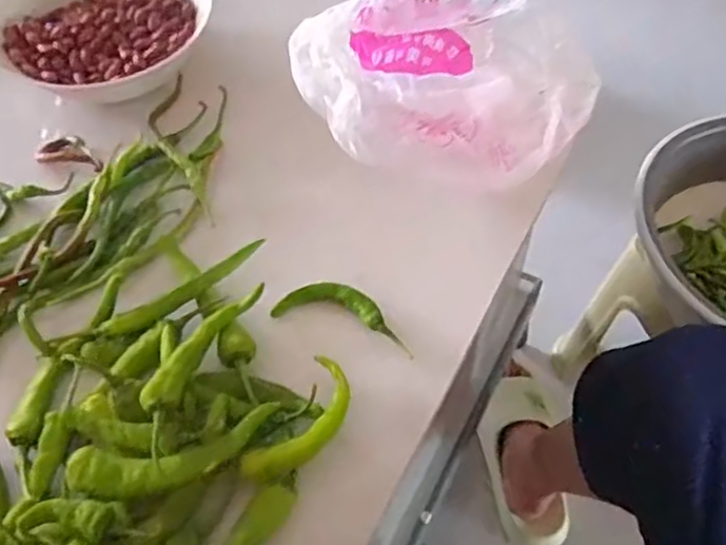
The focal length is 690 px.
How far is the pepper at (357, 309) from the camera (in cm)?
48.7
